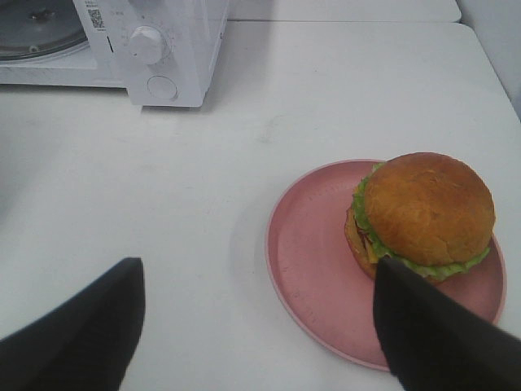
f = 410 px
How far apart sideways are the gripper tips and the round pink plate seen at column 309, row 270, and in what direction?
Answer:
0.051 meters right
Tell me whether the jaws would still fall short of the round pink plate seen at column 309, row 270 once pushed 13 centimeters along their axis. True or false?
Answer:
true
